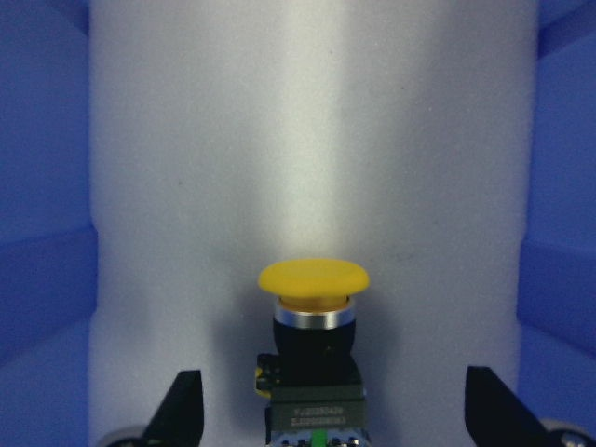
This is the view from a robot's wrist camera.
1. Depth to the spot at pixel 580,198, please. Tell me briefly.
The camera is separated from the spot at pixel 580,198 by 14.8 cm.
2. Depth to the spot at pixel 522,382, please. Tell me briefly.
The camera is separated from the spot at pixel 522,382 by 17.8 cm.
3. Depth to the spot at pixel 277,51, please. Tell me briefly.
The camera is separated from the spot at pixel 277,51 by 17.0 cm.
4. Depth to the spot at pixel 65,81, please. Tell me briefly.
The camera is separated from the spot at pixel 65,81 by 14.7 cm.
